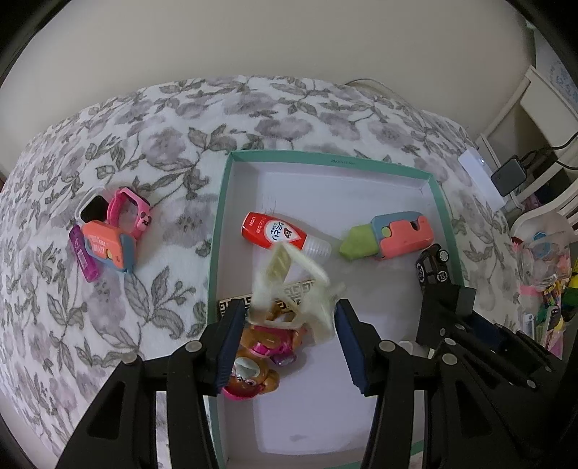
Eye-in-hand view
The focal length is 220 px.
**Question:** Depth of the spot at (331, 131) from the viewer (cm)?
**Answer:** 25.9 centimetres

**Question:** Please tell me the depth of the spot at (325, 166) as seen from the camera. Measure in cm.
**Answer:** 21.9 centimetres

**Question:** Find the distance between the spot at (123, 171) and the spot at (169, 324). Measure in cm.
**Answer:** 20.5 centimetres

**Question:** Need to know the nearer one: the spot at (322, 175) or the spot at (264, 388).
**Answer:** the spot at (264, 388)

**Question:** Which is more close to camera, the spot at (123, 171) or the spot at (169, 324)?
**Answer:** the spot at (169, 324)

